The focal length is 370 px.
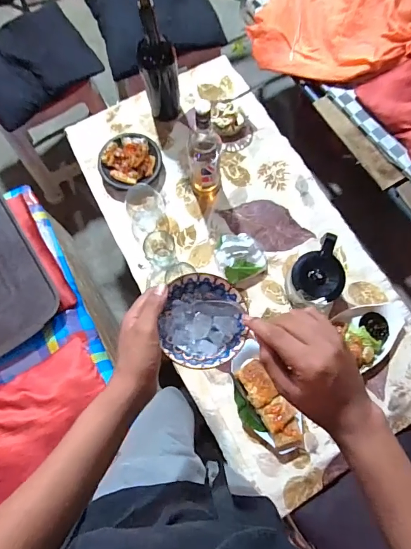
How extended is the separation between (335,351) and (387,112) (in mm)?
962

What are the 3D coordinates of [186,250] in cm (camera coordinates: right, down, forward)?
(-4.7, -5.8, 90.6)

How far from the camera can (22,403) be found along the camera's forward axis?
32.58 inches

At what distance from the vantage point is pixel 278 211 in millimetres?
915

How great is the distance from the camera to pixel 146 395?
39.7cm

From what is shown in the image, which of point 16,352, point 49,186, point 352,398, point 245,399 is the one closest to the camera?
point 352,398

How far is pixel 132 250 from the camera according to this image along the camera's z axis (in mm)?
904

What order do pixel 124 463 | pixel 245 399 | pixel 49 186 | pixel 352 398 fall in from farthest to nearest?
pixel 49 186
pixel 245 399
pixel 124 463
pixel 352 398

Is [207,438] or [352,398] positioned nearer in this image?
[352,398]

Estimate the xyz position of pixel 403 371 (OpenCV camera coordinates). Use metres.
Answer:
(0.445, 0.218, 0.833)

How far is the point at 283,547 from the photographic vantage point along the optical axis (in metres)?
0.387

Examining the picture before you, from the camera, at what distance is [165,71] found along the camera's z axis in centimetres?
82.9

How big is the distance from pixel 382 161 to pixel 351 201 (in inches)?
21.10

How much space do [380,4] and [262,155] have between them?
0.542 m

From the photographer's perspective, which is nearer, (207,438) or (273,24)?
(207,438)

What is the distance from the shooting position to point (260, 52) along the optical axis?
1.146 m

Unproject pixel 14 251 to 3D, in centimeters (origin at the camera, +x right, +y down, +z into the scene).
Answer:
(-47.6, -5.8, 92.0)

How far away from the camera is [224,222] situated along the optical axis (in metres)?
0.922

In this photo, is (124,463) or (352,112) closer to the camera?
(124,463)

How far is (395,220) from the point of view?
147.0 cm

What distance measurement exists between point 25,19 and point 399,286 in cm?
156.8

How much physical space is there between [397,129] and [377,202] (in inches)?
20.82

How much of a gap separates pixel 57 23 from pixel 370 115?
0.991 m
